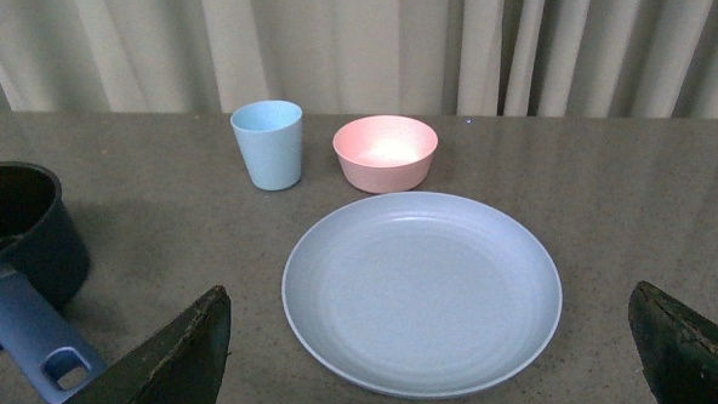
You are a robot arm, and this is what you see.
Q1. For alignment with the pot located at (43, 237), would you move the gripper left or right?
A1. left

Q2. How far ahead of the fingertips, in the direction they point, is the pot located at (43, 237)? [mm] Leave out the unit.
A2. 237

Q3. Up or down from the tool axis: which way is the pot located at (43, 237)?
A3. down

